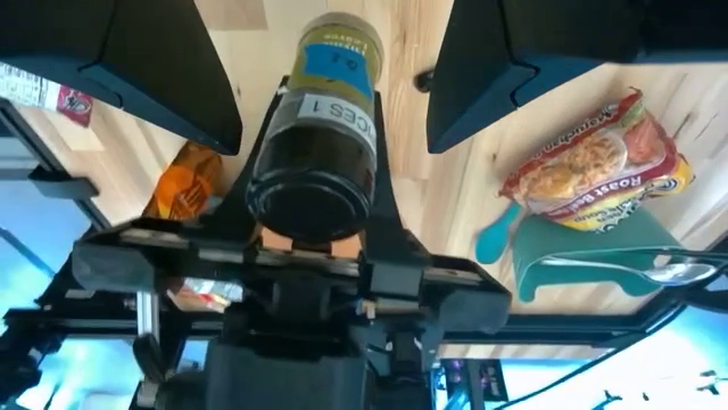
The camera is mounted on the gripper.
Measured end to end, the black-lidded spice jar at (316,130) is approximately 9.3 cm.
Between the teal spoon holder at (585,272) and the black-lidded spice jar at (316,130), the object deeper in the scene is the teal spoon holder.
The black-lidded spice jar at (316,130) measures 4.0 cm across.
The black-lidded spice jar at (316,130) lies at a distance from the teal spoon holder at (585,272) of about 43.1 cm.
